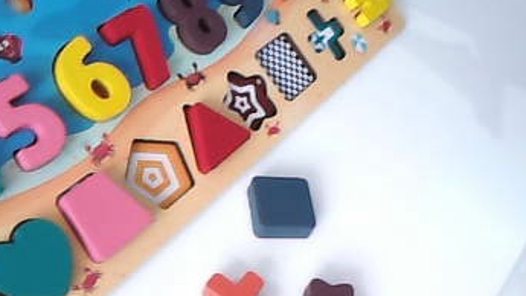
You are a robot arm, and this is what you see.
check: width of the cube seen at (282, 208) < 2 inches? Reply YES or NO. YES
